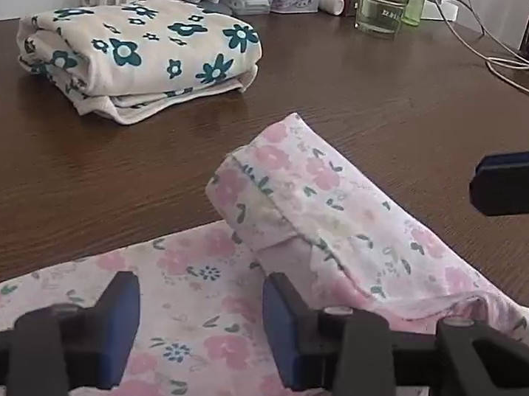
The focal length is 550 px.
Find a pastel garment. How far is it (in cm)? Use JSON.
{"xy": [122, 63], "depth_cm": 38.2}
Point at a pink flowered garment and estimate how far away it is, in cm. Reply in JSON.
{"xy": [200, 372], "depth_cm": 17.9}
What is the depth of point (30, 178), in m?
0.31
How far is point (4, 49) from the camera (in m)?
0.49
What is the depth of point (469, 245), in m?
0.32
